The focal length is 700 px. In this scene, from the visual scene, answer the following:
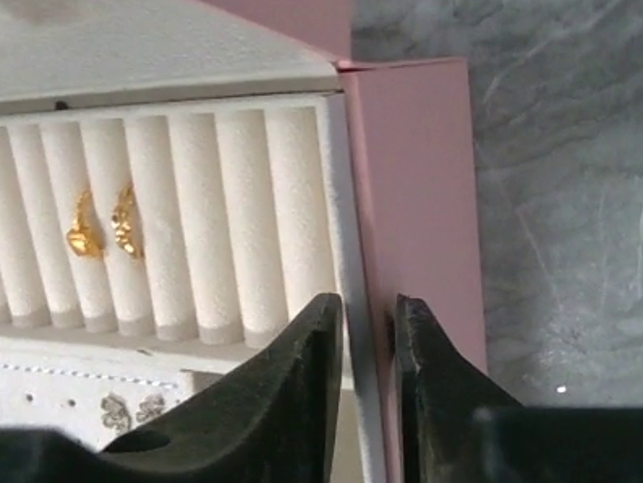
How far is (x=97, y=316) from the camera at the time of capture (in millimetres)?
195

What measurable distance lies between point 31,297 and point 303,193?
0.097 metres

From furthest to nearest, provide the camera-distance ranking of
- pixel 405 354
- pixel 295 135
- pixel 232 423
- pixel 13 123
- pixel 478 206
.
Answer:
pixel 478 206 > pixel 13 123 > pixel 295 135 > pixel 405 354 > pixel 232 423

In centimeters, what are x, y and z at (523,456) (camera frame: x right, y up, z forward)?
(1.0, -1.0, 3.3)

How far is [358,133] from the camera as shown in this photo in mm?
134

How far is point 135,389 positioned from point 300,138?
3.33 inches

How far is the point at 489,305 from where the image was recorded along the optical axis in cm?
21.8

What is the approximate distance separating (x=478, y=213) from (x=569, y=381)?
5.9 centimetres

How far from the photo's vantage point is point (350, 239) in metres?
0.138

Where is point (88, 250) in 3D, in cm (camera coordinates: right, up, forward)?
(-5.9, -0.2, 18.7)

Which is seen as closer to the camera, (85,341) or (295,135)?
(295,135)

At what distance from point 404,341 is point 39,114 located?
113 millimetres

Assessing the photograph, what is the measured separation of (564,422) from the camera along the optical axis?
3.4 cm

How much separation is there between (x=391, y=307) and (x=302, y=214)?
0.028 metres

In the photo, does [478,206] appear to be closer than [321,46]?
No

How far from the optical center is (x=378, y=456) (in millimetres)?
150

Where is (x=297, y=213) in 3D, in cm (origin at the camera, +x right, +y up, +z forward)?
(-0.5, 0.6, 15.5)

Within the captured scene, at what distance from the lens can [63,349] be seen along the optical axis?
0.639 feet

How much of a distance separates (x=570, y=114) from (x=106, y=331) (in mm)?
141

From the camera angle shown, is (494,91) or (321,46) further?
(494,91)

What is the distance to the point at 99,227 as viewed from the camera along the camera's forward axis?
0.187 m

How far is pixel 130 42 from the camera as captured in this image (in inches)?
5.62

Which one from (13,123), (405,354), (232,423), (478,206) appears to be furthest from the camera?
(478,206)
